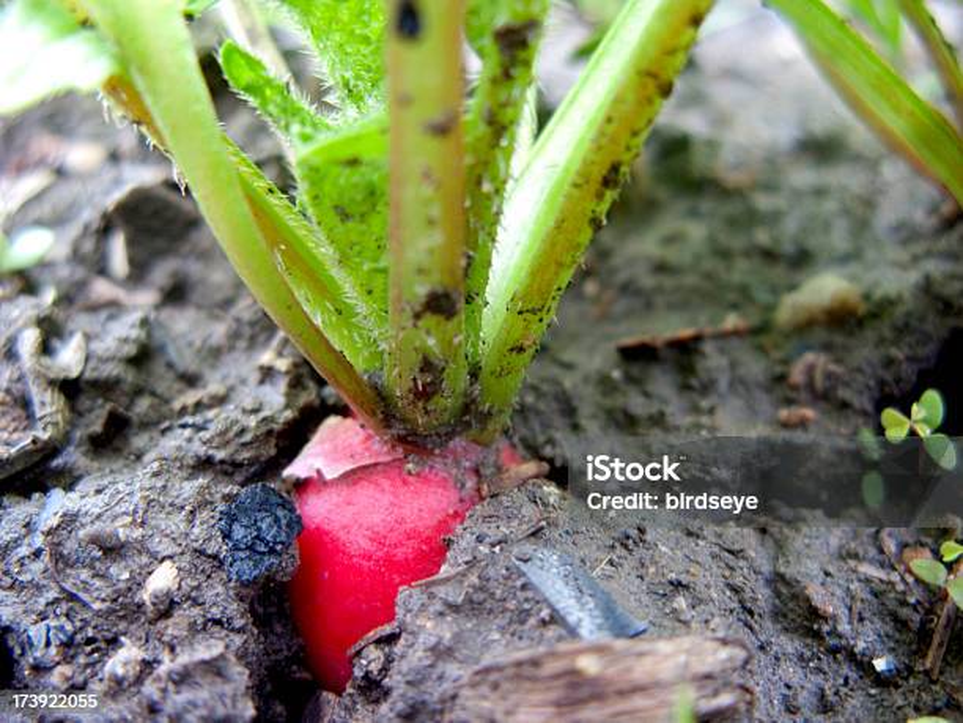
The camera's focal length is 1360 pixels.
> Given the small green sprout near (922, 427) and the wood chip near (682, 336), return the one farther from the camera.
the wood chip
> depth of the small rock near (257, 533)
roughly 14.1 cm
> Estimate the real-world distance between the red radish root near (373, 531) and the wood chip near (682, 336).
roughly 5.9 cm
